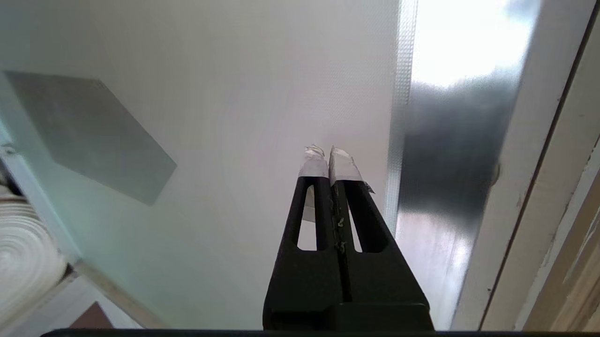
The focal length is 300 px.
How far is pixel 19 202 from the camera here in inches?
19.74

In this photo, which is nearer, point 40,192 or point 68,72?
point 68,72

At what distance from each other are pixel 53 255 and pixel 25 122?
0.300 meters

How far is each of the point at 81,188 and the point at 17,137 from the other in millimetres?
133

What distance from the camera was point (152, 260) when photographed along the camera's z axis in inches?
14.78

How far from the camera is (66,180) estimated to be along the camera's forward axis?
393mm

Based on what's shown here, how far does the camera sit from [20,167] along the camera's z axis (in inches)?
17.76

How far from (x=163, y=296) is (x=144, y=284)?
0.041 m

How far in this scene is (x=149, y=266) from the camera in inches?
15.25

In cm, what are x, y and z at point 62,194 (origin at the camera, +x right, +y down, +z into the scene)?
(-34.4, 3.6, 43.3)

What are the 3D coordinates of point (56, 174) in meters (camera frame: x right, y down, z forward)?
(-0.326, 0.007, 0.400)

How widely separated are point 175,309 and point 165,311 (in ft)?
0.127

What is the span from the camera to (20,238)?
49.9 cm

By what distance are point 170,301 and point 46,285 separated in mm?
313

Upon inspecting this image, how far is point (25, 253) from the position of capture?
507 millimetres

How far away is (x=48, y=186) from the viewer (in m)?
0.449

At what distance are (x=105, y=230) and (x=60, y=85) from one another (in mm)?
218

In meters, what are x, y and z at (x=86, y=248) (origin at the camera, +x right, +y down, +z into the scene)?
(-0.364, 0.133, 0.510)

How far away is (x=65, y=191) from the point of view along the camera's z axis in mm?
418
